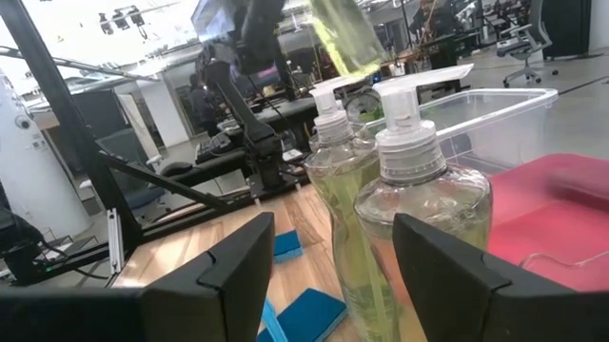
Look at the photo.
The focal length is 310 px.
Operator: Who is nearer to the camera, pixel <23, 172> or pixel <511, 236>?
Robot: pixel <511, 236>
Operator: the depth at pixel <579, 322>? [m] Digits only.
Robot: 0.042
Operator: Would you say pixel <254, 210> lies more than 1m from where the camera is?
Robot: Nope
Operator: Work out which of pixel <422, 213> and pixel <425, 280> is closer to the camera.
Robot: pixel <425, 280>
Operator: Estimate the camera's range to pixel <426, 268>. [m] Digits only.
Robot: 0.083
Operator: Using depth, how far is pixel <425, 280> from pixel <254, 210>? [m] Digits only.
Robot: 0.688
